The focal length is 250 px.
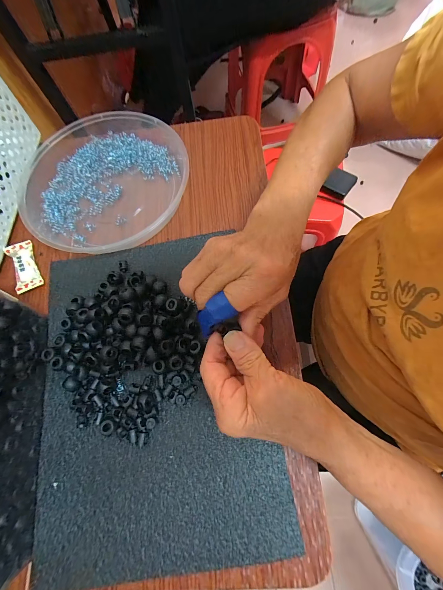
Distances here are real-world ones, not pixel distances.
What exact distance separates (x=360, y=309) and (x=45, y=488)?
382 millimetres

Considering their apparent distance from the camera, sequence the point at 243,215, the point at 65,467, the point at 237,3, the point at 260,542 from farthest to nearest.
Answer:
the point at 237,3 > the point at 243,215 > the point at 65,467 > the point at 260,542

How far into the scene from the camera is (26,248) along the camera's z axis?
1.113ft

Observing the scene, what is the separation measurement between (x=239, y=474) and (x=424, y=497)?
0.14 m

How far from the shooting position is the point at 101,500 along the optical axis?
9.43 inches

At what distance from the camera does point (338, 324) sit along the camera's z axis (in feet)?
1.01

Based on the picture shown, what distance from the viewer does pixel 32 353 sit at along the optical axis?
0.28 m

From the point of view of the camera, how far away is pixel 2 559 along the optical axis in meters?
0.21

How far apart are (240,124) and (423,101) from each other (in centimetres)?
26.2

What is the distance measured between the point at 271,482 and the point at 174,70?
970 mm

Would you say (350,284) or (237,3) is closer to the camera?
(350,284)

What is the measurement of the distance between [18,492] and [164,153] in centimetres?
43.9

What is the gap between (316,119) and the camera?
258mm

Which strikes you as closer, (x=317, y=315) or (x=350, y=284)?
(x=350, y=284)

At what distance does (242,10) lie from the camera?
586mm

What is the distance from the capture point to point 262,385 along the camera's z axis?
167 millimetres

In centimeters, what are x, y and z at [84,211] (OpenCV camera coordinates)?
(-19.9, -12.2, 35.8)

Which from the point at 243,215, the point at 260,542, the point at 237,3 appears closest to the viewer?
the point at 260,542

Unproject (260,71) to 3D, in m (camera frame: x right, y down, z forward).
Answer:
(0.118, -0.688, 0.753)

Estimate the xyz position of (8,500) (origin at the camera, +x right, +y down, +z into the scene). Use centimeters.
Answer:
(-19.1, 18.4, 22.0)

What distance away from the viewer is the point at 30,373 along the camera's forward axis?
0.26 m

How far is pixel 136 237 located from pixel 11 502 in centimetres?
28.7

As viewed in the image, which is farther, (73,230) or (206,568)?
(73,230)
